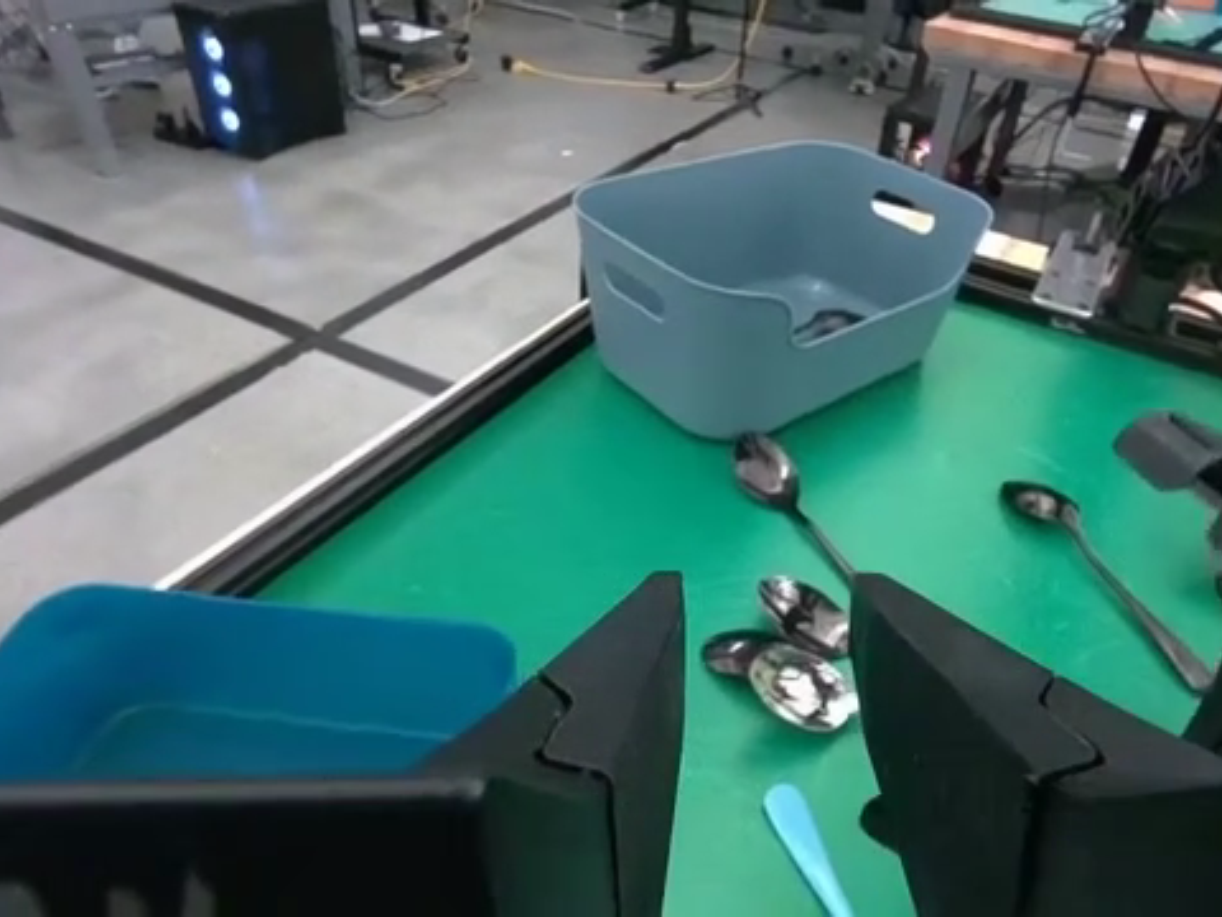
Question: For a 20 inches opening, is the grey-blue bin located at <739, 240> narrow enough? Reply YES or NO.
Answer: YES

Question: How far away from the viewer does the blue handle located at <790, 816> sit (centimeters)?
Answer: ~33.7 centimeters

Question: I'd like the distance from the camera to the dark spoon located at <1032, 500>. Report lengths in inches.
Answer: ~19.8 inches

